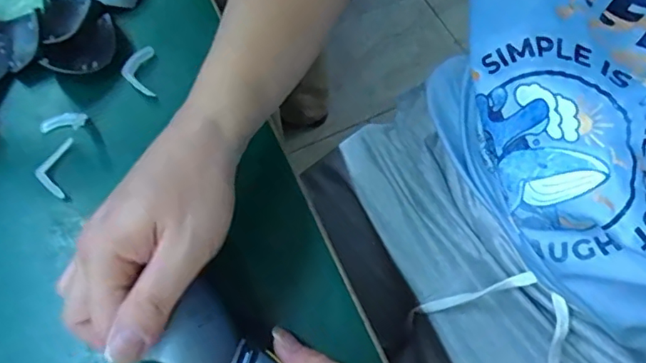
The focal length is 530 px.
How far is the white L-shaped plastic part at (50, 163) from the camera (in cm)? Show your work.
Opposite edges: (69, 137), (62, 200)
Actual span ≈ 4.5 cm
Span in pixels = sqrt((69 - 62)^2 + (200 - 137)^2) = 63 px
Distance from the camera = focal length * actual span / span in pixels = 530 * 4.5 / 63 = 37.9 cm
